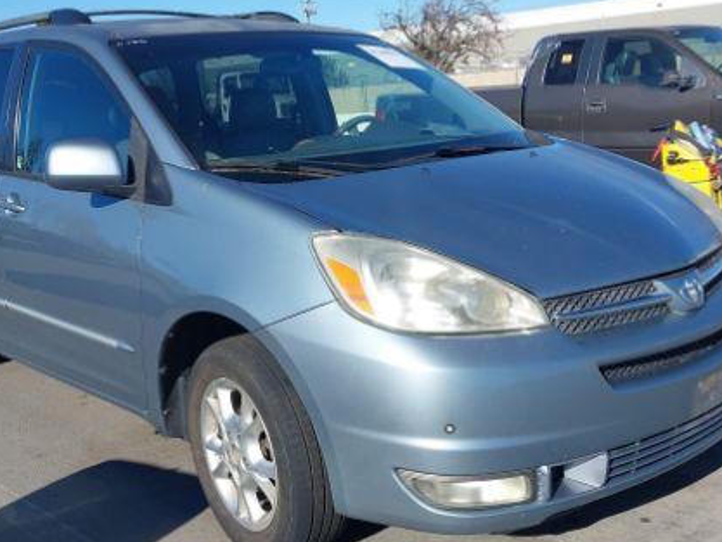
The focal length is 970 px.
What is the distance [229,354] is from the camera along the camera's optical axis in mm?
3169

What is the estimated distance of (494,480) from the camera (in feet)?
9.25

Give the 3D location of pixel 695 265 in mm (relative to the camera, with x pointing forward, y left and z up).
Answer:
(3306, -1100, 14)

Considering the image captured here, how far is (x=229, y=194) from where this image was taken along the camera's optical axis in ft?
10.7

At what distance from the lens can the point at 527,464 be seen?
281 centimetres

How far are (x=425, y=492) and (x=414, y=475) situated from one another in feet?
0.22

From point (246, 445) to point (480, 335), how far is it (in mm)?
929

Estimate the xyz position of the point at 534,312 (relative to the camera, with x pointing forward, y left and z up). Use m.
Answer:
(2.85, -0.50, -0.12)

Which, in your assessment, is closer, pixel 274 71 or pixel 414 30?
pixel 274 71

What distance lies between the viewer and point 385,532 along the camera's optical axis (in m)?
3.51

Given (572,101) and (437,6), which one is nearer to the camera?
(572,101)

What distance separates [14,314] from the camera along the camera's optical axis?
4503 millimetres

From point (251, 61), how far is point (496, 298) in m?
1.82

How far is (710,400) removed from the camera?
126 inches

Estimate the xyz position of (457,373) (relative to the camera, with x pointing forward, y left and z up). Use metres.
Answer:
(2.74, -0.27, -0.29)

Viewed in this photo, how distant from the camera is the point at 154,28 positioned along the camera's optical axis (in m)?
4.24

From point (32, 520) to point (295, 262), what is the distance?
171cm

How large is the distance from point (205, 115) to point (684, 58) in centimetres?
726

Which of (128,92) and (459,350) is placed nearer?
(459,350)

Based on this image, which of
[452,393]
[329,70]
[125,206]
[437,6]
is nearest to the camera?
[452,393]

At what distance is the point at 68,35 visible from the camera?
13.8 ft

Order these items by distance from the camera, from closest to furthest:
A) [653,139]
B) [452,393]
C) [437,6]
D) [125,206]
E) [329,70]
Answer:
[452,393] < [125,206] < [329,70] < [653,139] < [437,6]

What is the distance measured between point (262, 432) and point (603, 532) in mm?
1257
